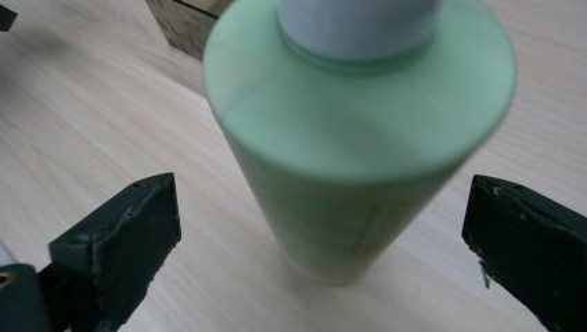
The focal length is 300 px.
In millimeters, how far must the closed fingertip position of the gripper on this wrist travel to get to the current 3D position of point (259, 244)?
144

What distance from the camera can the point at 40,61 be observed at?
0.362 m

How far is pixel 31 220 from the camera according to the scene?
0.264 meters

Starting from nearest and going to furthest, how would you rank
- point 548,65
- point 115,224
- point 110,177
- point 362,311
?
point 115,224
point 362,311
point 110,177
point 548,65

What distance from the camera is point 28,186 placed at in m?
0.281

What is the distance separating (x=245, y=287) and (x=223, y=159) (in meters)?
0.114

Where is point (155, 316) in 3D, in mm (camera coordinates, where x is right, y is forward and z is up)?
(-102, 221, -112)

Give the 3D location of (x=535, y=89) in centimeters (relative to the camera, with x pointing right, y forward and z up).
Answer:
(23.5, 29.0, 7.4)

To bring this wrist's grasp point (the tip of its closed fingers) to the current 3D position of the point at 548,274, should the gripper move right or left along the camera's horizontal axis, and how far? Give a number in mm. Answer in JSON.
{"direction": "right", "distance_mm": 48}

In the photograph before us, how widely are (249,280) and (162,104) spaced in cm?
20.4

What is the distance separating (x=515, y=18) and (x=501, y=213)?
37.1 cm

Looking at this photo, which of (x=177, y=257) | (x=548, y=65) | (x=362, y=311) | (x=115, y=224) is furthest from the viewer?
(x=548, y=65)

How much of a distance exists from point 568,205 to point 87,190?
407 millimetres

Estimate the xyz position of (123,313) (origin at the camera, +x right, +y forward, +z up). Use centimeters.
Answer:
(-3.8, 6.7, -3.3)

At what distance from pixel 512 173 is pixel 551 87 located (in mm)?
111

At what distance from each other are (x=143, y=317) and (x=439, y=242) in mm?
230

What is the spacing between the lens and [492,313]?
206 mm

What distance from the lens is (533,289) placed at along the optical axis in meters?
0.070

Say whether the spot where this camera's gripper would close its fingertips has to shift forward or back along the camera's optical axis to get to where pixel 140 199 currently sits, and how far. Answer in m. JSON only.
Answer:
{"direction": "back", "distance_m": 0.039}

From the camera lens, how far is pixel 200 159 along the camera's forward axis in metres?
0.280

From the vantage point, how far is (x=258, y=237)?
0.796 feet

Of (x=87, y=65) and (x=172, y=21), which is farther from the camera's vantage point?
(x=87, y=65)

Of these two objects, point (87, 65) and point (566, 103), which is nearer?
point (566, 103)

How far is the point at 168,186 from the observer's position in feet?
0.276

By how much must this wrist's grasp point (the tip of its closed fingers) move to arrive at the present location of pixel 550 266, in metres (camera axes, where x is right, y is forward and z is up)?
(0.048, -0.047, -0.016)

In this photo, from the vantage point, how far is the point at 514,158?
258 millimetres
